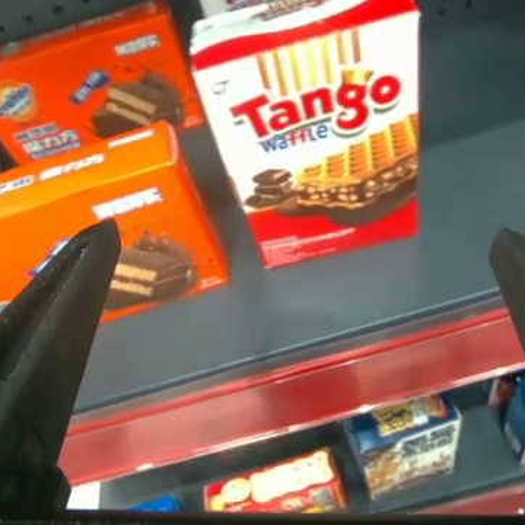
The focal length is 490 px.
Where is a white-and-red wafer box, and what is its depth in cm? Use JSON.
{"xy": [306, 63], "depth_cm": 21.1}
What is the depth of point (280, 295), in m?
0.294
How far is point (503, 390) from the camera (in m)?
0.589
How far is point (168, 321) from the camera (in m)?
0.300
